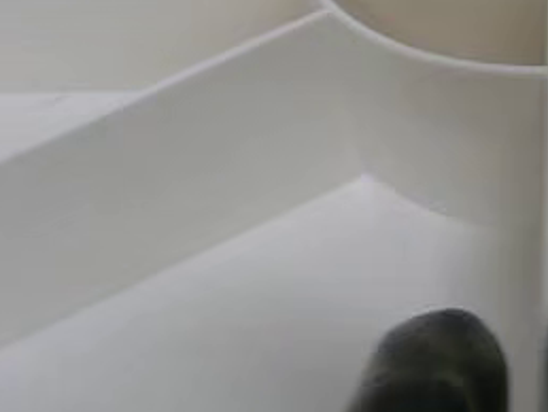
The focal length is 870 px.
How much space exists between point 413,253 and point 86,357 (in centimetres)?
6.1

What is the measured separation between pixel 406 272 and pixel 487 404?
71 millimetres

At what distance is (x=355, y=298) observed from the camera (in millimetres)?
149

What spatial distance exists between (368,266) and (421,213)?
0.014m

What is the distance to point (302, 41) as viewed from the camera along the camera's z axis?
141 mm

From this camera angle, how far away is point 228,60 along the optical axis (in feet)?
0.465

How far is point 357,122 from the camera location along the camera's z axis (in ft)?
0.494

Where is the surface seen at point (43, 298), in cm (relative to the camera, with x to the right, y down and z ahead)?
(-4.0, 1.7, 16.2)

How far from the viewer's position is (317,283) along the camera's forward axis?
0.504ft

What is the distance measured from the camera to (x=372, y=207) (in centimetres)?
15.9

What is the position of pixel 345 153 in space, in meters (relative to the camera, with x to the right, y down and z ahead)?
(0.013, -0.009, 0.157)

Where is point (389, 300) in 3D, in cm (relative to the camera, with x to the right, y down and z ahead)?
(2.0, 1.6, 14.5)

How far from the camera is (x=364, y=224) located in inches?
6.21

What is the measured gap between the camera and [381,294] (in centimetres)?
14.7

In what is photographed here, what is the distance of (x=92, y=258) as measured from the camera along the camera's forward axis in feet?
0.519
